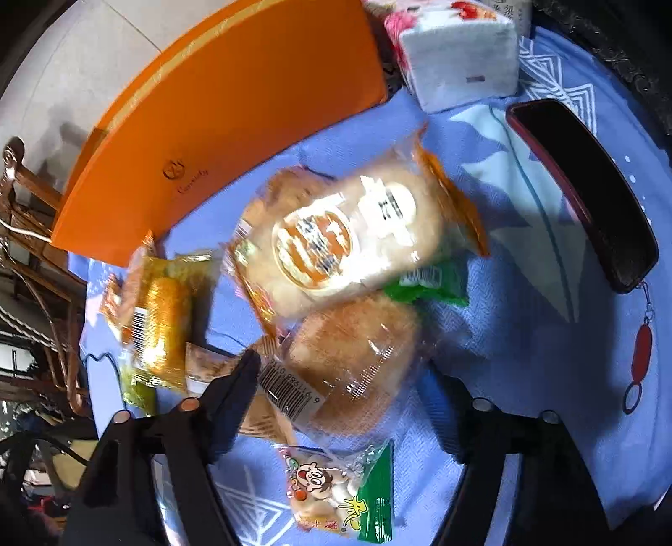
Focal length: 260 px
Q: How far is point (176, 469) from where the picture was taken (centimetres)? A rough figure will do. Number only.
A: 4
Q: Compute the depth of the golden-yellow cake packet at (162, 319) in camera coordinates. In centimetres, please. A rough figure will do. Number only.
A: 15
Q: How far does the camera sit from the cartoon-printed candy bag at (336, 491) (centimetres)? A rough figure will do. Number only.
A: 11
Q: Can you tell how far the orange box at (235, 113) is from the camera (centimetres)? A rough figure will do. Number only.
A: 14
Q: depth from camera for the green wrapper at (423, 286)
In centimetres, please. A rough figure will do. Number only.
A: 10
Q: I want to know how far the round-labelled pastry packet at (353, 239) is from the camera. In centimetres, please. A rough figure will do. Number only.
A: 9
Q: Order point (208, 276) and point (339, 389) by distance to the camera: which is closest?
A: point (339, 389)
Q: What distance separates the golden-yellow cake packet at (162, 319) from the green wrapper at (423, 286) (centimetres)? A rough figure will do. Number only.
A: 17
